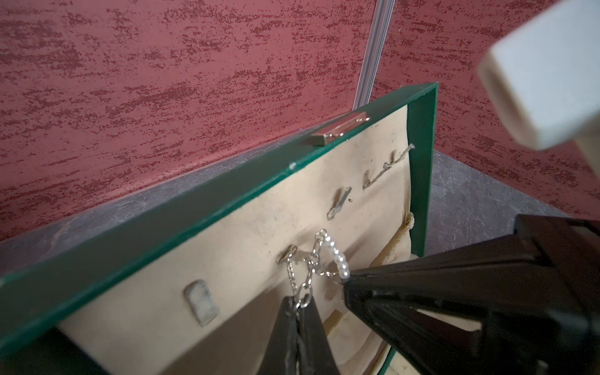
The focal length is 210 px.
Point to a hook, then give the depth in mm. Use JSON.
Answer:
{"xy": [285, 254], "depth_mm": 103}

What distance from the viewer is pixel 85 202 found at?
337mm

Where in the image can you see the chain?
(313,260)

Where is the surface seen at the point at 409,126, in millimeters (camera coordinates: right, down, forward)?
(93, -47, 176)

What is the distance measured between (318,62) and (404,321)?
53.0cm

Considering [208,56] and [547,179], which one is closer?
[208,56]

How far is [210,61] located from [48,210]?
0.323 m

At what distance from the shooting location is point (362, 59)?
610 mm

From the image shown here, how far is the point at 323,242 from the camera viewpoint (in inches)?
4.47

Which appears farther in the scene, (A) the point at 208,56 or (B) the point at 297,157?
(A) the point at 208,56

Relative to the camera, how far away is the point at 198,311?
7.6 centimetres

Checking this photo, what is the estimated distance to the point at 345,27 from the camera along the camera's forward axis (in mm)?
507

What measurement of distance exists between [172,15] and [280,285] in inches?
14.34

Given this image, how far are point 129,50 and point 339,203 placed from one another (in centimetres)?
34.4

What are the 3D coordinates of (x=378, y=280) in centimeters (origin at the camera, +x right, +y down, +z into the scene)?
(3.9, 4.2, 10.2)

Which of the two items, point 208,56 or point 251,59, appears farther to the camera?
point 251,59

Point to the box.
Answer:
(194,207)

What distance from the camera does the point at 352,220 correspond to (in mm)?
142

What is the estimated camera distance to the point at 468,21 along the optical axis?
43.9 cm

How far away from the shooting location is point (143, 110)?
0.326 m
